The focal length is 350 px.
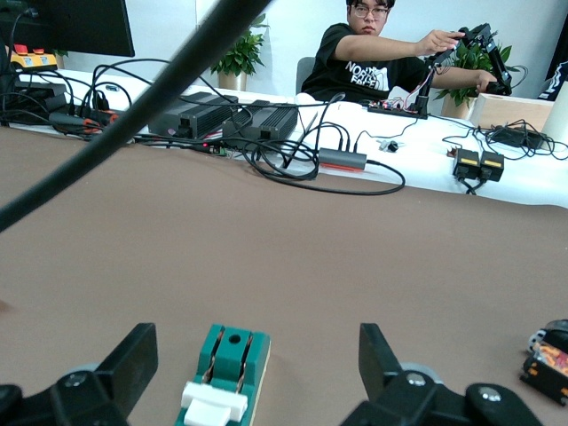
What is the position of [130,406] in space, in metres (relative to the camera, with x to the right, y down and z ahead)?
(-0.057, 0.070, 0.126)

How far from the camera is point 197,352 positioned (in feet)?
0.950

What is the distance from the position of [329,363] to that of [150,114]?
0.857 feet

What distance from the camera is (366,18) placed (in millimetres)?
1534

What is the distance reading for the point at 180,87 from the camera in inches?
3.20

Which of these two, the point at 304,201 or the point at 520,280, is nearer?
the point at 520,280

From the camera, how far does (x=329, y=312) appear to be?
342 mm

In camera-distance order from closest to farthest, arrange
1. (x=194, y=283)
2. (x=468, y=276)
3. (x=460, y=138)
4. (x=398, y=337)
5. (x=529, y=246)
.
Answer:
1. (x=398, y=337)
2. (x=194, y=283)
3. (x=468, y=276)
4. (x=529, y=246)
5. (x=460, y=138)

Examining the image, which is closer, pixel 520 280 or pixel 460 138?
pixel 520 280

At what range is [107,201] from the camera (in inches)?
19.35

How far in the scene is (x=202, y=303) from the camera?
339 mm

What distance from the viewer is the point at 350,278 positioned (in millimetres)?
389

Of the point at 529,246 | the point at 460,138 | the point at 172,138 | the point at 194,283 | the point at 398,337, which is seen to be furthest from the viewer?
the point at 460,138

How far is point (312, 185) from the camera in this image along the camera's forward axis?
59.2cm

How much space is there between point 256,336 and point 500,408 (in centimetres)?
18.1

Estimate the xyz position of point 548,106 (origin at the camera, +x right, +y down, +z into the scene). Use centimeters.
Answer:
(78.1, -32.8, 101.5)

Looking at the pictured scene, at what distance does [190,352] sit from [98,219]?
25.8 centimetres

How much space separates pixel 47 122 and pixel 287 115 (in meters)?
0.522

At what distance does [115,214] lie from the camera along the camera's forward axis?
0.465 m

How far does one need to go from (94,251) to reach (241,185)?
248 mm

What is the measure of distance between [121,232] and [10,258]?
0.373 feet

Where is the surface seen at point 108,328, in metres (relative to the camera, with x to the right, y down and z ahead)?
(-0.158, 0.099, 0.303)

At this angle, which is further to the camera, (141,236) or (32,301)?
(141,236)
